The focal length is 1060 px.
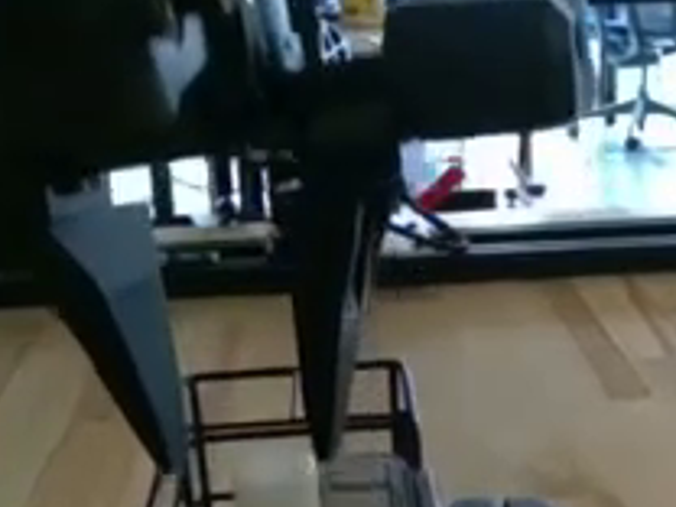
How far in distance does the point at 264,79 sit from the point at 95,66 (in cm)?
5.4

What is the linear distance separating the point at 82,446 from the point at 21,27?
36.5 cm

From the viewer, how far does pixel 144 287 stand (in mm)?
287

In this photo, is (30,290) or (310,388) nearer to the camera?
(310,388)

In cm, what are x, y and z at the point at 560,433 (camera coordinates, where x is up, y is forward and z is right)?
(-8.8, 50.9, 10.9)

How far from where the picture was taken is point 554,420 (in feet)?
1.721

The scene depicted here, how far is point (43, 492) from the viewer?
1.594ft

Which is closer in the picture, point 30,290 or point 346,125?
point 346,125

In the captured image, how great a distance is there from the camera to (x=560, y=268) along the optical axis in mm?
734

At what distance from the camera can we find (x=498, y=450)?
0.498 m

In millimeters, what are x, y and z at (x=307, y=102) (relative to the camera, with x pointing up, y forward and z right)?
(34, 247, -7)

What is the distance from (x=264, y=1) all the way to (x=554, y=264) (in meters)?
0.518

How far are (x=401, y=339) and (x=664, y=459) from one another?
0.664 ft

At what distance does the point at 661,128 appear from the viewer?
426.6 centimetres

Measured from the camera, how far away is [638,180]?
363.4 centimetres

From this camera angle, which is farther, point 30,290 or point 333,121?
point 30,290

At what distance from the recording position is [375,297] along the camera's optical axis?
0.713 m

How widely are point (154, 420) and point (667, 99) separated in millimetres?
4224

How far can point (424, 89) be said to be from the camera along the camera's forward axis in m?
0.226

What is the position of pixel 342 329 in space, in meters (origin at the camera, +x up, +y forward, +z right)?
(-0.018, 0.253, 0.001)

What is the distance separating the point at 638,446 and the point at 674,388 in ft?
0.231
